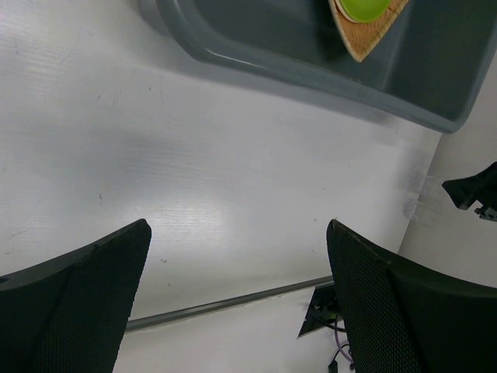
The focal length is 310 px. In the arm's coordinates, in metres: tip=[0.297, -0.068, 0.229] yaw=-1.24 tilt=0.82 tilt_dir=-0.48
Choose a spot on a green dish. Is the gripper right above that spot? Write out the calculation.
Green dish: pixel (359, 11)
Where the gripper would land: (115, 146)
Error right in the picture ~ 0.327 m
Error up in the picture ~ 0.153 m
Picture right, in the arm's axes = (cos(yaw), sin(yaw)) = (cos(-1.24), sin(-1.24)) = (0.325, -0.946)
Picture up, in the arm's axes = (-sin(yaw), cos(yaw)) = (0.946, 0.325)
Move = error right * picture right + error up * picture up = 0.327 * (0.325, -0.946) + 0.153 * (0.946, 0.325) = (0.251, -0.260) m
Target = tip + move = (0.297, -0.068) + (0.251, -0.260) = (0.548, -0.328) m
Length of the move = sqrt(0.251**2 + (-0.260)**2) = 0.361 m
Lined up (within 0.02 m)? 0.361 >= 0.02, so no
